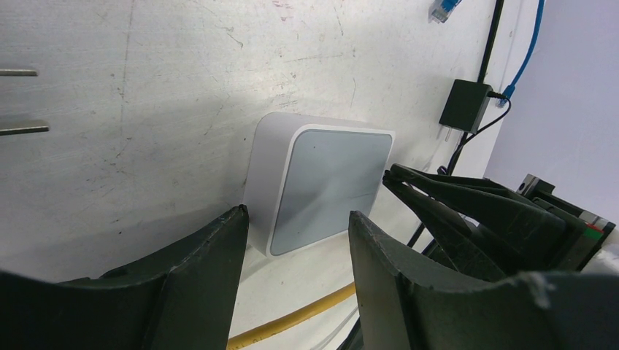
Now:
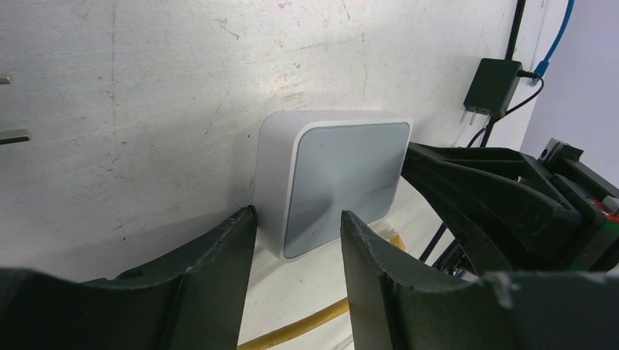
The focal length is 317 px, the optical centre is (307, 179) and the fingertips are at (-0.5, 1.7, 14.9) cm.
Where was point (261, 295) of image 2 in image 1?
[243, 295]
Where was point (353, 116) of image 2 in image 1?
[343, 124]
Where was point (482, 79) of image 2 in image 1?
[455, 98]
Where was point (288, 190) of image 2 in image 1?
[280, 190]
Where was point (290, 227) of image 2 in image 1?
[278, 227]
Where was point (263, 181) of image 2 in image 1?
[256, 181]
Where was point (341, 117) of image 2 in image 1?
[333, 123]
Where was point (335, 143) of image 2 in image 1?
[326, 149]
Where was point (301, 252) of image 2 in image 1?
[287, 250]
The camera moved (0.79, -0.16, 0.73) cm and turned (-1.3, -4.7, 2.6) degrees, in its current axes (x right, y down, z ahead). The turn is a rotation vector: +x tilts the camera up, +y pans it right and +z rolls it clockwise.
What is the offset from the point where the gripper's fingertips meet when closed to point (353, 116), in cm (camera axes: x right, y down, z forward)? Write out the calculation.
Same point in image 1: (343, 124)
Lens distortion: small
With the camera's turn undone = (343, 124) rotated by (1.3, 4.7, -2.6) degrees = (367, 114)
Shift in x = 367 - 353 = 14 px
Pixels from centre = 367 - 307 = 60 px
Depth = (focal length * move right - pixels from centre * move ahead) / shift = (317 * 0.79 - 60 * 0.73) / 14 = (250.43 - 43.8) / 14 = 206.63 / 14 = 14.8 cm
Right of the camera = (x - centre x) * depth / focal length = (353 - 307) * 14.8 / 317 = 2.1 cm
Down from the camera = (y - centre y) * depth / focal length = (116 - 179) * 14.8 / 317 = -2.9 cm
Offset = (right, down, depth) - fingertips = (2.1, -2.9, 14.8) - (-0.5, 1.7, 14.9) = (2.6, -4.6, -0.1) cm
Would the fingertips close on that exact spot? no
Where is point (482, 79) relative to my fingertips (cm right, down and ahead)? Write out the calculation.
Same point in image 1: (455, 98)
Lens distortion: small
With the camera's turn undone = (455, 98) rotated by (1.3, 4.7, -2.6) degrees = (485, 79)
Shift in x = 485 - 482 = 3 px, too small to triangulate
Estimated depth: about 30.5 cm
Right of the camera: about 17.0 cm
Down from the camera: about -9.7 cm
Offset = (right, down, depth) - fingertips = (17.0, -9.7, 30.5) - (-0.5, 1.7, 14.9) = (17.5, -11.4, 15.6) cm
Would the fingertips close on that exact spot? no
